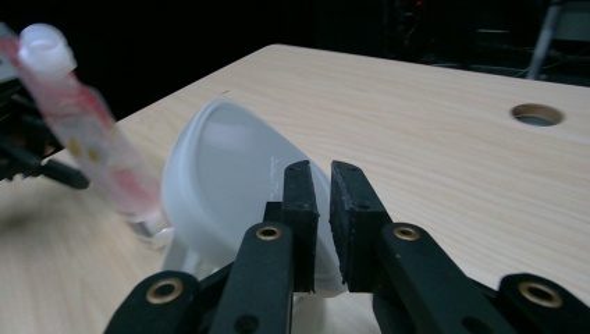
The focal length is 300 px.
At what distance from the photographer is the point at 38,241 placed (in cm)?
33.2

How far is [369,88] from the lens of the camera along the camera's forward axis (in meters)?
0.460

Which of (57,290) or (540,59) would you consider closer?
(57,290)

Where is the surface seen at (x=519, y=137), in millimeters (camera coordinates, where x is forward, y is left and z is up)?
(318, -239, 31)

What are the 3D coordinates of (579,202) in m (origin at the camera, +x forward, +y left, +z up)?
(0.247, -0.234, -0.029)

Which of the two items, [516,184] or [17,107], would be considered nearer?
[516,184]

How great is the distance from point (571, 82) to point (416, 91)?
4.582ft

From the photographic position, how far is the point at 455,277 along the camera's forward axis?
5.6 cm

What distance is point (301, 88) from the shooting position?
0.500 m

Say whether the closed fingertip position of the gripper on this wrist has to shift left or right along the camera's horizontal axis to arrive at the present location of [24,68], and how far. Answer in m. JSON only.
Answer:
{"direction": "left", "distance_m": 0.153}

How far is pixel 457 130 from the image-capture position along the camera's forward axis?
34.5 cm

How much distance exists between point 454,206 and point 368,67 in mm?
322

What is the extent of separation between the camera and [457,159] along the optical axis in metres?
0.310

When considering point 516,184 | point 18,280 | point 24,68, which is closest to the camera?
point 24,68

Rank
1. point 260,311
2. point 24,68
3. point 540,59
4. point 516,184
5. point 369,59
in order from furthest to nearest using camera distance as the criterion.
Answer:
point 540,59 → point 369,59 → point 516,184 → point 24,68 → point 260,311

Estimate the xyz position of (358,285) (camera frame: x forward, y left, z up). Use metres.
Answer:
(0.081, -0.017, -0.032)

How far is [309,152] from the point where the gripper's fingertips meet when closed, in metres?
0.254

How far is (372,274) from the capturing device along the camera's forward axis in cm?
8.0

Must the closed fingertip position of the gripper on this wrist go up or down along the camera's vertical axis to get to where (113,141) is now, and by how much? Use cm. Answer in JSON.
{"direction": "up", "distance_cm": 2.4}

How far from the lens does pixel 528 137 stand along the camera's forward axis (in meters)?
0.316

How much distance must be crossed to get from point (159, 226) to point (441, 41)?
6.367ft

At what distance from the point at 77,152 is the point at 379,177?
0.860ft

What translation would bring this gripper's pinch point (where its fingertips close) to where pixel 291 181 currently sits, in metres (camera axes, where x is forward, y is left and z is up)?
(-0.020, 0.010, 0.002)

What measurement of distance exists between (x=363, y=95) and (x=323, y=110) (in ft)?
0.220

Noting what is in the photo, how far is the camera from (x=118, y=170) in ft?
0.716

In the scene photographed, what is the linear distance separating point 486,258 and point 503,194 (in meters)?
0.073
